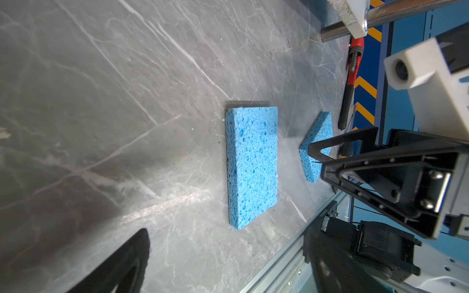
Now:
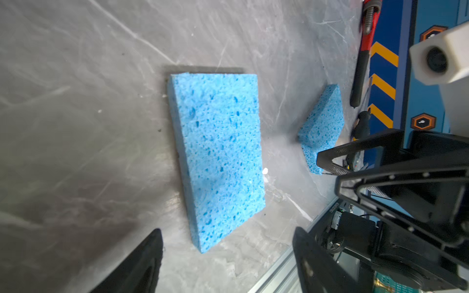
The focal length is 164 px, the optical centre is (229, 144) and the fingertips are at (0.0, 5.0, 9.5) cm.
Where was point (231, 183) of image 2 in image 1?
[258, 182]
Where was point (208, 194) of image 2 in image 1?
[245, 188]
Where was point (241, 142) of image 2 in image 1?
[266, 153]
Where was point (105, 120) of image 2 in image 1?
[194, 134]
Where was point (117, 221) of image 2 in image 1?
[193, 200]
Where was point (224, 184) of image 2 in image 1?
[254, 182]
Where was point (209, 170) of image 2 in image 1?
[247, 171]
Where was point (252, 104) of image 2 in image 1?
[274, 127]
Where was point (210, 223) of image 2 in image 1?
[245, 208]
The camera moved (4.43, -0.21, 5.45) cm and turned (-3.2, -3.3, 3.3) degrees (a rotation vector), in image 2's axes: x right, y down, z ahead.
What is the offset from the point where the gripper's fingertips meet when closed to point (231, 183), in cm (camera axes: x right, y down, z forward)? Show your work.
Match in image 1: (258, 182)
Lens distortion: small
With the camera's turn undone = (258, 182) rotated by (3.2, 3.3, -3.3) degrees = (269, 171)
Disparity in x = 269 − 231 = 38 px
Pixels from centre = 269 − 229 = 40 px
Depth = (focal length × move right − pixels from centre × move ahead) / disparity = (164 × 4.43 − 40 × 5.45) / 38 = (726.52 − 218) / 38 = 508.52 / 38 = 13.4 cm
Right of the camera ≈ 0.2 cm
Down from the camera ≈ 3.0 cm
From the fingertips = (right, down, depth) − fingertips = (0.2, 3.0, 13.4) − (0.0, 5.0, 9.5) = (0.2, -2.0, 3.9) cm
Between the fingers? no
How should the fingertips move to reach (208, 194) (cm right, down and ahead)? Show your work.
Match in image 1: (245, 188)
Lens distortion: small
With the camera's turn undone = (245, 188) rotated by (3.2, 3.3, -3.3) degrees = (257, 177)
Disparity in x = 257 − 208 = 49 px
Pixels from centre = 257 − 229 = 28 px
Depth = (focal length × move right − pixels from centre × move ahead) / disparity = (164 × 4.43 − 28 × 5.45) / 49 = (726.52 − 152.6) / 49 = 573.92 / 49 = 11.7 cm
Right of the camera ≈ -1.5 cm
Down from the camera ≈ 3.4 cm
From the fingertips = (right, down, depth) − fingertips = (-1.5, 3.4, 11.7) − (0.0, 5.0, 9.5) = (-1.5, -1.6, 2.2) cm
Between the fingers? no
